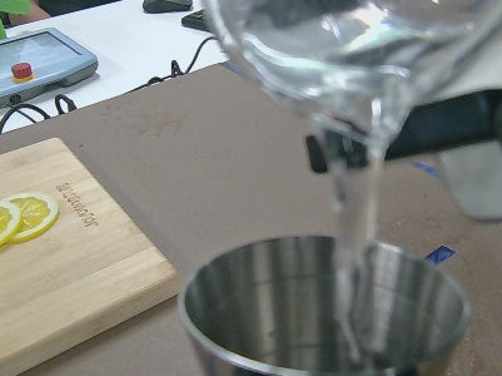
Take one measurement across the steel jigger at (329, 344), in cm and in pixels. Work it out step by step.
Real size ≈ 7.3 cm
Opposite edges: (194, 344), (455, 344)
Size in pixels = 455 - 194 = 261 px
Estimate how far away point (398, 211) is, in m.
0.45
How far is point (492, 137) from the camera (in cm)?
9.0
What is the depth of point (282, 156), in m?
0.53
